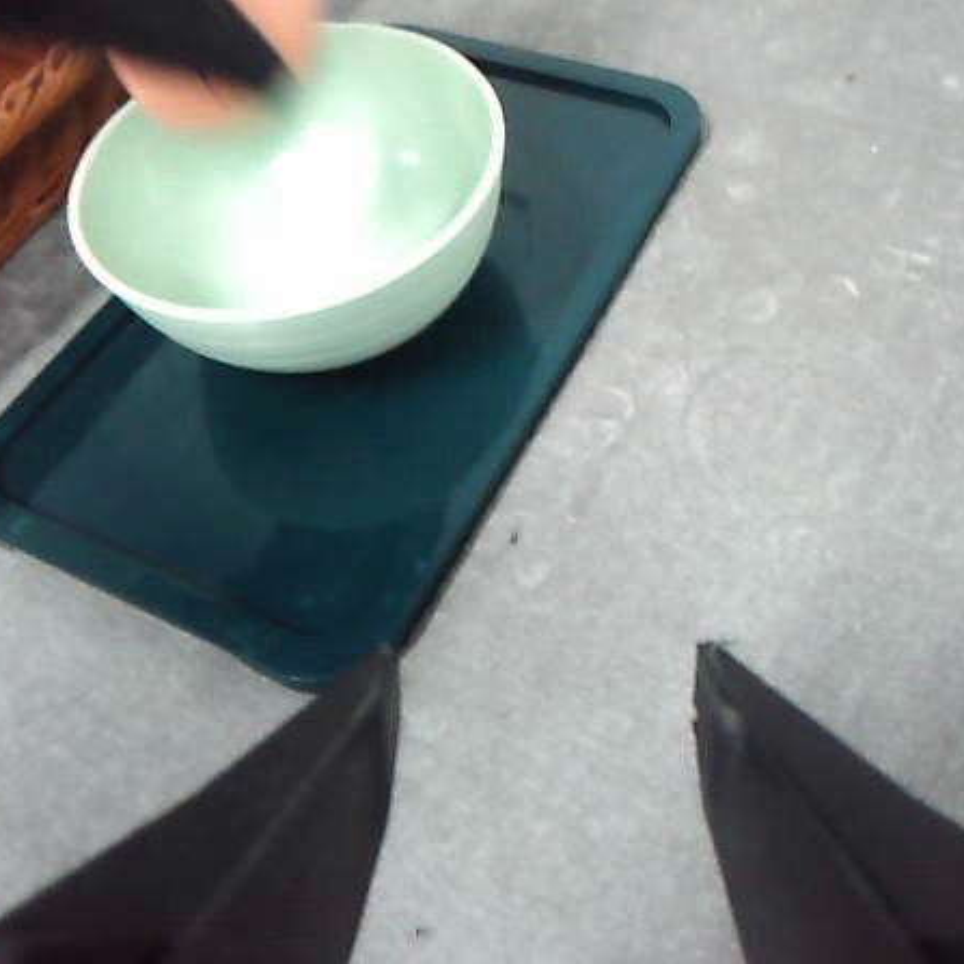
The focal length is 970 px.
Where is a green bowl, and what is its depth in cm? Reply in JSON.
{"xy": [300, 240], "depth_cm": 34.4}
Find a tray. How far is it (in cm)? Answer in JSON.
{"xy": [287, 516], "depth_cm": 29.6}
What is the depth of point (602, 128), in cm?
38.3
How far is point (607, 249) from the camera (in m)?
0.342
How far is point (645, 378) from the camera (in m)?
0.318
